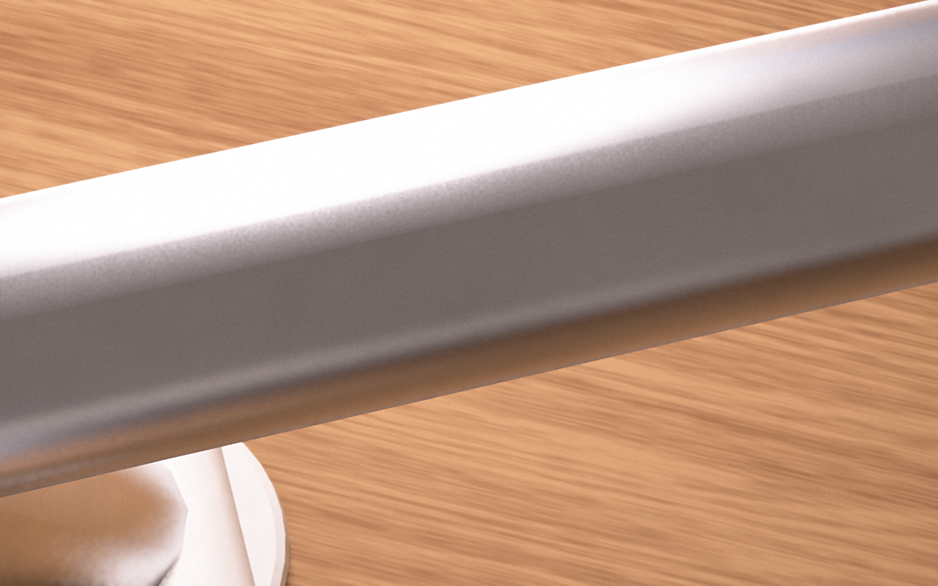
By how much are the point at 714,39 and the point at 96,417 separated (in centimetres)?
64.1

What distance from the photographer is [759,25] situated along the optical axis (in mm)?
1217

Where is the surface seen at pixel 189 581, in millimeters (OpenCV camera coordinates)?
(-116, 120, 1023)

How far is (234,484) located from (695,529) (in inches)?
8.63

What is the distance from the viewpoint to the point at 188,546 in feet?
3.37

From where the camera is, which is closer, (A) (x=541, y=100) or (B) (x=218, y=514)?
(A) (x=541, y=100)

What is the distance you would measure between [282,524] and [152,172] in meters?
0.50

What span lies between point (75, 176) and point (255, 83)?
0.10m

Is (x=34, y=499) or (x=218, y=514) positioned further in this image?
(x=218, y=514)

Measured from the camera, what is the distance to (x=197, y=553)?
1.03 m

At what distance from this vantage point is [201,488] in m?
1.04

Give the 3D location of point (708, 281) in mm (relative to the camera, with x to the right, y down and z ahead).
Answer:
(64, -3, 656)

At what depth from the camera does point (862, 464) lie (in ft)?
3.85

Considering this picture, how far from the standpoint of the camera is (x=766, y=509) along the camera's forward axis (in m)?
1.17

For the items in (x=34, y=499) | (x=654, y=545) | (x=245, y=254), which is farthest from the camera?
(x=654, y=545)

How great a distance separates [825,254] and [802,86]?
46 mm

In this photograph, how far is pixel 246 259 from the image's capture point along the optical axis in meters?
0.63

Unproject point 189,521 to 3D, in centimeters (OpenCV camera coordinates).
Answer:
(-11.7, 9.6, 103.2)

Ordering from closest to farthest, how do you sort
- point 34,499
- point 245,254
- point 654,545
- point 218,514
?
1. point 245,254
2. point 34,499
3. point 218,514
4. point 654,545

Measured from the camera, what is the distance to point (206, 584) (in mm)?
1028

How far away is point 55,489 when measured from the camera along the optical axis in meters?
0.86

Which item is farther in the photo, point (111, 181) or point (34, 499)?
point (34, 499)

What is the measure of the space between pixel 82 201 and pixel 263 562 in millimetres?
506
